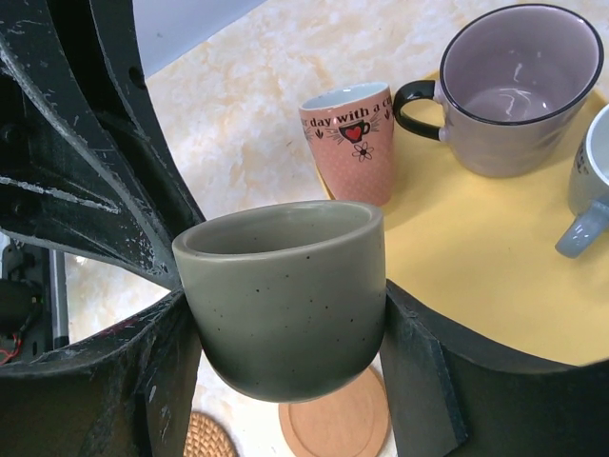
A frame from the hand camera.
(1) Can you tell whether the grey-green cup at pixel (284, 280) is broader than 2.4 cm?
Solution: Yep
(2) The grey-green cup at pixel (284, 280) or the pink cup at pixel (347, 121): which one is farther away from the camera?
Solution: The pink cup
(3) depth of the yellow tray at pixel (470, 238)
Solution: ~29.1 cm
(4) How far away from the viewer does the purplish mug at pixel (520, 69) sit?
Solution: ~27.3 cm
